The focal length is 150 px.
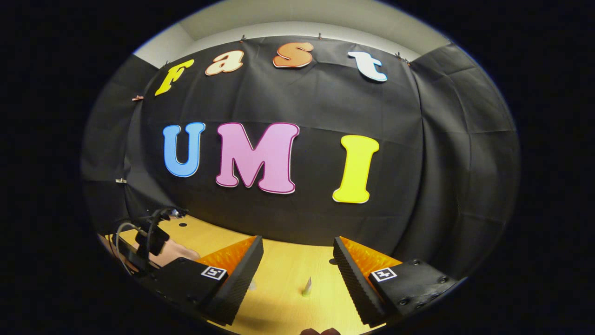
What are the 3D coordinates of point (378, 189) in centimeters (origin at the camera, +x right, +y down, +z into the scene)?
(34.9, 8.7, 57.7)

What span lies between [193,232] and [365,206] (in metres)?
0.887

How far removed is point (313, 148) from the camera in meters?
0.563

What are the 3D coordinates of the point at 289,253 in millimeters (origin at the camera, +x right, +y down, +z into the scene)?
(-40, 422, 580)

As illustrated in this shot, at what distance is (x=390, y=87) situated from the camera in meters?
0.522

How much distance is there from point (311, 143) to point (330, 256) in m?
0.572

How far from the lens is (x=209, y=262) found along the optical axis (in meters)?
0.074

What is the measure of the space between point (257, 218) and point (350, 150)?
0.529 metres

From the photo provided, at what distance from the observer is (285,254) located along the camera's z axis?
56.5 centimetres

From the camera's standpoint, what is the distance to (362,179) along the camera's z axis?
1.874 feet

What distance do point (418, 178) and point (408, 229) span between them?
31.5 cm

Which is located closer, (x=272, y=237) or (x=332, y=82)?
(x=332, y=82)

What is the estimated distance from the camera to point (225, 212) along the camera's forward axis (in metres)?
0.644

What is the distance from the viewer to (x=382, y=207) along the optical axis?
587 mm

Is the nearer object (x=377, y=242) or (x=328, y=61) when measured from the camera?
(x=328, y=61)

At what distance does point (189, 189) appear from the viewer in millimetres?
616

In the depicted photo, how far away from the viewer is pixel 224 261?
0.080 m

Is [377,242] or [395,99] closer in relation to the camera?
[395,99]

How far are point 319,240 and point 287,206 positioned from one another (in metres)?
0.260

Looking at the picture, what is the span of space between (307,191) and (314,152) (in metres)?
0.180

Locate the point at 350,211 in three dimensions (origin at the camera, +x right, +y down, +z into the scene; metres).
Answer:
(0.226, 0.199, 0.595)
